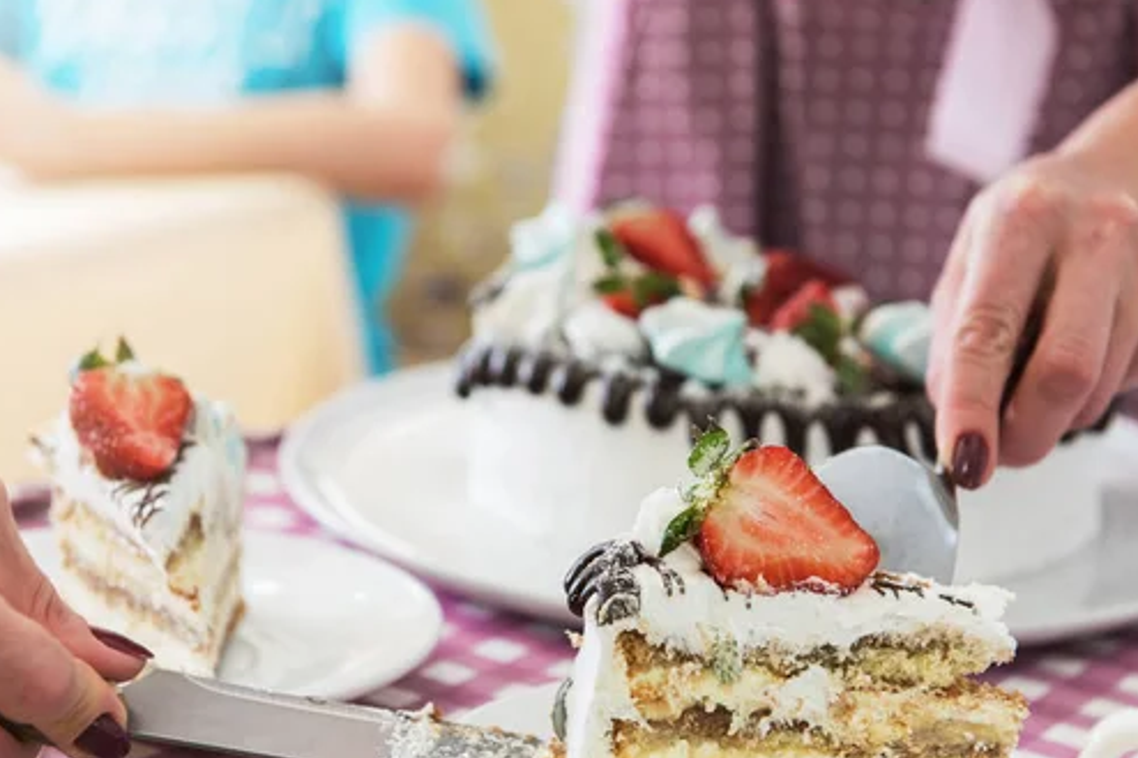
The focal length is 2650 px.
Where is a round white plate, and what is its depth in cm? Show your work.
Position in the image: (314, 616)
Endpoints: (28, 547), (434, 643)
Size in pixels = √((434 - 28)² + (643 - 547)²) = 417 px
Actual size ≈ 12.3 cm
Distance = focal length × actual size / size in pixels = 2650 × 12.3 / 417 = 78.2 cm
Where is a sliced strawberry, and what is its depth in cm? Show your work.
Position in the image: (782, 528)
Endpoints: (712, 503), (876, 563)
Size in pixels = √((876 - 712)² + (563 - 503)²) = 175 px
Actual size ≈ 4.4 cm
Distance = focal length × actual size / size in pixels = 2650 × 4.4 / 175 = 66.6 cm
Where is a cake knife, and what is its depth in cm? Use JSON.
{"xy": [351, 743], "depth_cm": 68.0}
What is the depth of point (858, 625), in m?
0.672
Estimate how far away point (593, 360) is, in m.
0.927
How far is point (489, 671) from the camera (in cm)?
78.1
